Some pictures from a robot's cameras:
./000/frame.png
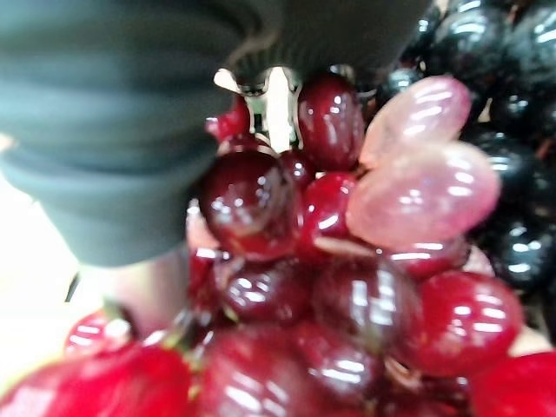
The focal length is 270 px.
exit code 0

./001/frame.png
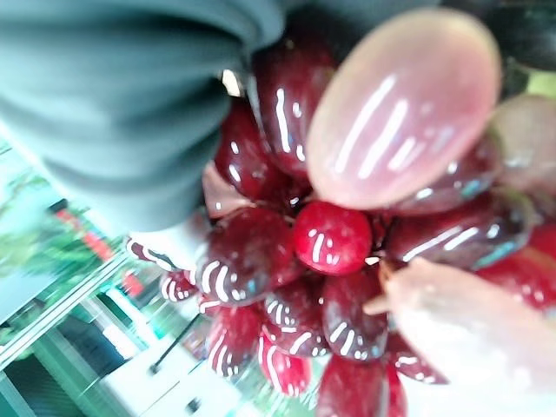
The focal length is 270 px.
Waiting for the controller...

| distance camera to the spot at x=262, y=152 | 3.3 in. |
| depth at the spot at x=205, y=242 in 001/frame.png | 3.3 in. |
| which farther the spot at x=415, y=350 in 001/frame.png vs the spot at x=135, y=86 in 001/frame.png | The spot at x=415, y=350 in 001/frame.png. |
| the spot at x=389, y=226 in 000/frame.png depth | 2.7 in. |
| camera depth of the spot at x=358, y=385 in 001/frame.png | 3.4 in. |
